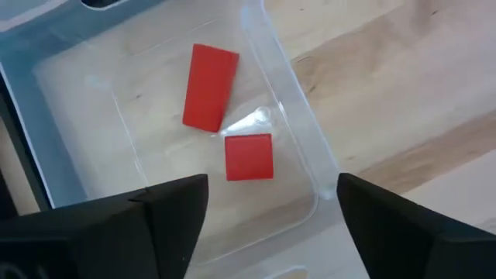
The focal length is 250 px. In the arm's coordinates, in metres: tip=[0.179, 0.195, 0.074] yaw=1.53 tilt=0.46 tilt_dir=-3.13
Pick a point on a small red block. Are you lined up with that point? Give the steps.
Small red block: pixel (249, 148)
Where the gripper would land: (267, 178)
Offset right in the picture: about -0.013 m
Offset up in the picture: about 0.021 m
Picture right, in the arm's axes = (cos(yaw), sin(yaw)) = (cos(1.53), sin(1.53)) = (0.041, 0.999)
Picture up, in the arm's axes = (-sin(yaw), cos(yaw)) = (-0.999, 0.041)
Move = offset right * picture right + offset up * picture up = -0.013 * (0.041, 0.999) + 0.021 * (-0.999, 0.041) = (-0.022, -0.012) m
Target = tip + move = (0.179, 0.195) + (-0.022, -0.012) = (0.157, 0.183) m
Distance to move = sqrt((-0.022)^2 + (-0.012)^2) = 0.025 m
Lined up (within 0.02 m)? 0.025 >= 0.02, so no
